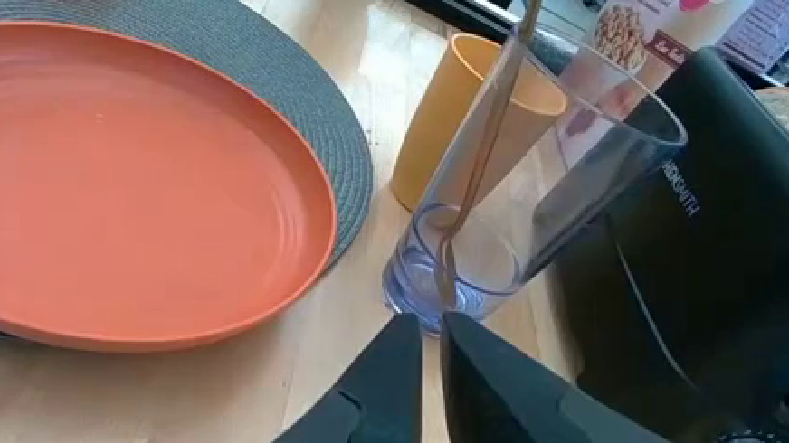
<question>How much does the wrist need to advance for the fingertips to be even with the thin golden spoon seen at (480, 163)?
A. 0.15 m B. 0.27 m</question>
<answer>A.</answer>
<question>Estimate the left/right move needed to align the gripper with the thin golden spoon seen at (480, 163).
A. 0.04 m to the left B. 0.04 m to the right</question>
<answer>B.</answer>
